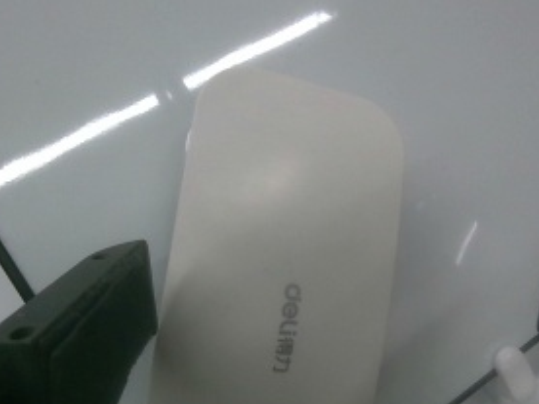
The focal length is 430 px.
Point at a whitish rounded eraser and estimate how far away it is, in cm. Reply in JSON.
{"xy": [280, 289], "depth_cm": 11.4}
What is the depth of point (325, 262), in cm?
11.7
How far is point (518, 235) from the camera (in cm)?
16.7
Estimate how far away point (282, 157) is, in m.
0.12
